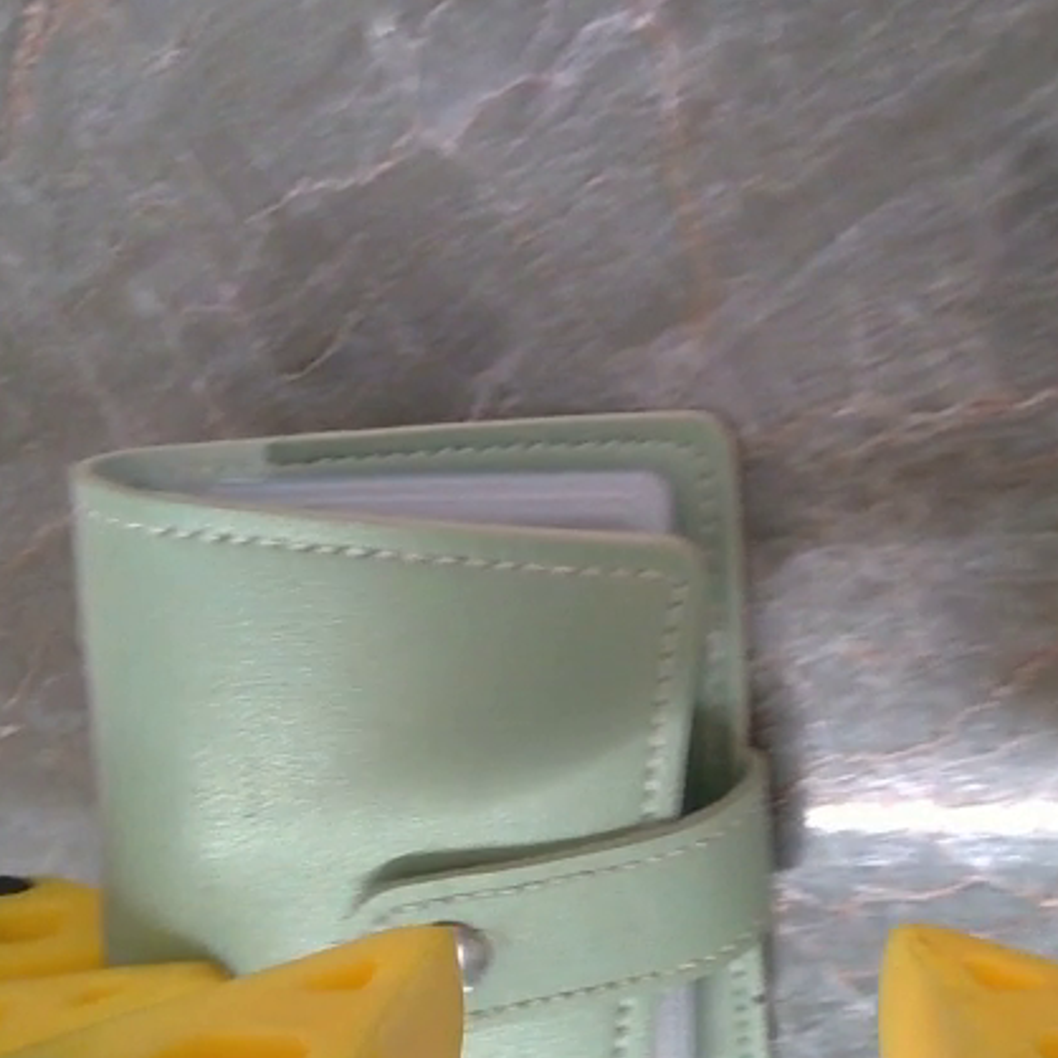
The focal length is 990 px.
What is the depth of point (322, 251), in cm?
13.1
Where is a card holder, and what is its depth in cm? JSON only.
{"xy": [370, 720], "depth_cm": 10.4}
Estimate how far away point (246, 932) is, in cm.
11.4
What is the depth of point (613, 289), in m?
0.116
